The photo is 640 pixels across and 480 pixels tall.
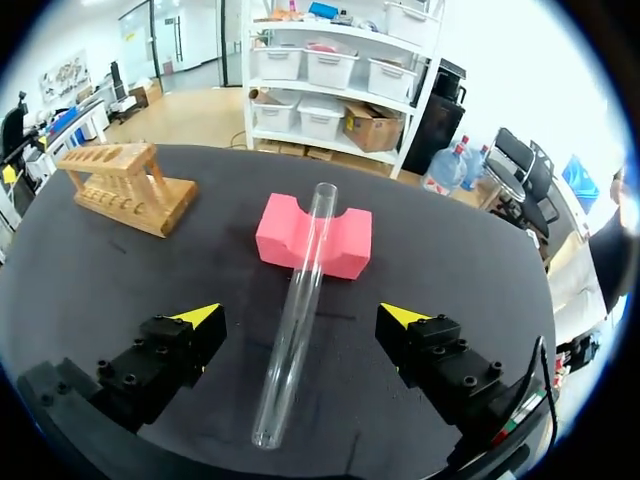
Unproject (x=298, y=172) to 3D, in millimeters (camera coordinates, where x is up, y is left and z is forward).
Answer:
(71, 10, 241)

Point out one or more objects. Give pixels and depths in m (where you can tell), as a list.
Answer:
- clear glass test tube (298, 330)
- pink foam block (350, 239): 0.142 m

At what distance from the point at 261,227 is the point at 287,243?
21 millimetres

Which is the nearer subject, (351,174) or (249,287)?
(249,287)

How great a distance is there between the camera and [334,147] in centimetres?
140.1

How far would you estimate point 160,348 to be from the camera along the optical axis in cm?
5.3

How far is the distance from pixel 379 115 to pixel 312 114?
0.452m

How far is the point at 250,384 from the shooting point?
0.111 metres

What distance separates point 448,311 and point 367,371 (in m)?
0.096

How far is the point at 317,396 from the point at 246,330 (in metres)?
0.069

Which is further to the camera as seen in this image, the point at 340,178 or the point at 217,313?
the point at 340,178

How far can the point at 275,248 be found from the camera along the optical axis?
0.149 meters

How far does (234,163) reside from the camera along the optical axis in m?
0.244

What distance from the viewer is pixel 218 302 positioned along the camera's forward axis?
0.473 feet

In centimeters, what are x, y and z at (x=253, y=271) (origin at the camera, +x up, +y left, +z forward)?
(-3.1, 4.3, 16.3)

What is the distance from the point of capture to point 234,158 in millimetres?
250

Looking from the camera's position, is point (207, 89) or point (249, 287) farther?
point (207, 89)

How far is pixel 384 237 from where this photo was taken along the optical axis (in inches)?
7.71
